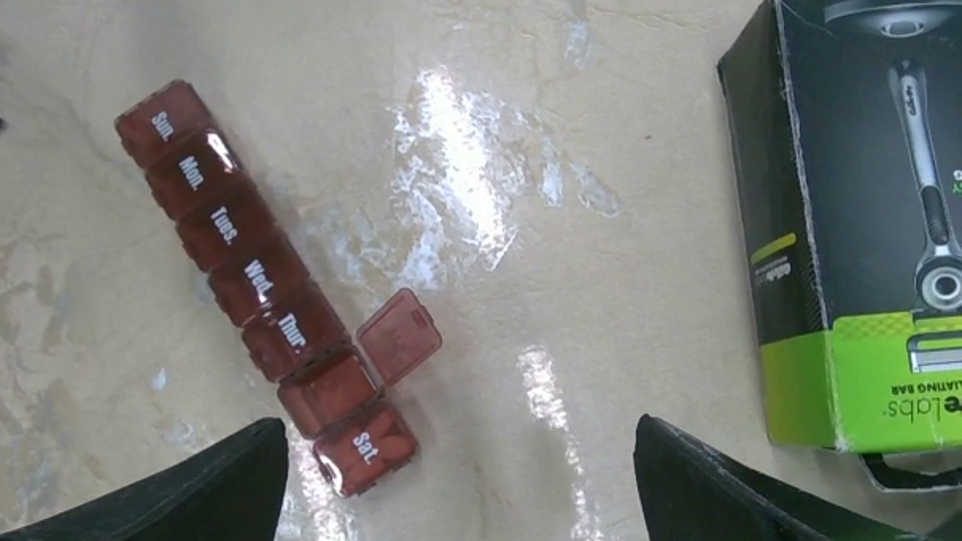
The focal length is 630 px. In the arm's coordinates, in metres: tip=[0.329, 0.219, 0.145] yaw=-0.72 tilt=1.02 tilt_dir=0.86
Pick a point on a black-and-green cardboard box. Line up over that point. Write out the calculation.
Black-and-green cardboard box: pixel (843, 72)
Spot straight below the gripper: (468, 437)
Offset right in the picture ≈ 0.144 m
Offset up in the picture ≈ 0.139 m
Picture right, in the arm's axes = (cos(yaw), sin(yaw)) = (cos(-0.72), sin(-0.72)) = (0.752, -0.659)
Picture up, in the arm's axes = (-sin(yaw), cos(yaw)) = (0.659, 0.752)
Move = offset right * picture right + offset up * picture up = 0.144 * (0.752, -0.659) + 0.139 * (0.659, 0.752) = (0.200, 0.010) m
New position = tip + move = (0.329, 0.219) + (0.200, 0.010) = (0.529, 0.229) m
Length of the move = sqrt(0.200^2 + 0.010^2) = 0.200 m
Lined up before moving (within 0.02 m)? 0.200 >= 0.02, so no
